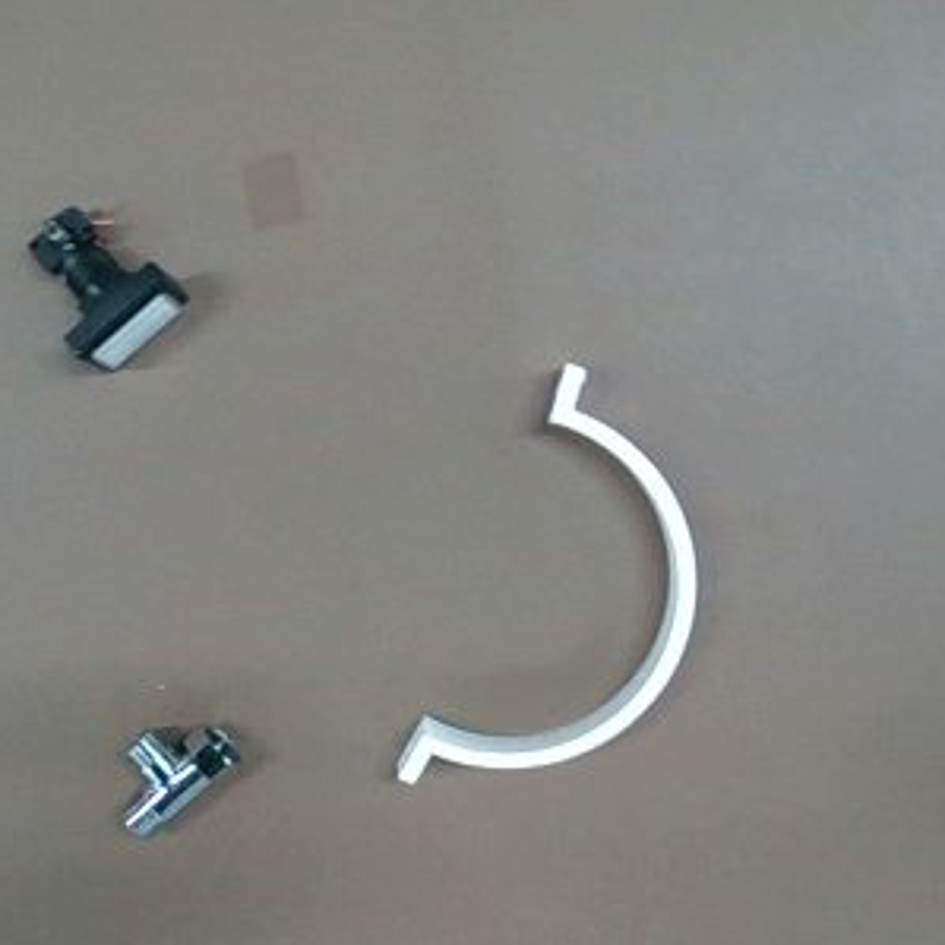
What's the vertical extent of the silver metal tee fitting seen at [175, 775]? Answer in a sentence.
It's 1.8 centimeters tall.
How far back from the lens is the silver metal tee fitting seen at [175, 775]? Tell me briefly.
About 54.4 centimeters from the camera.
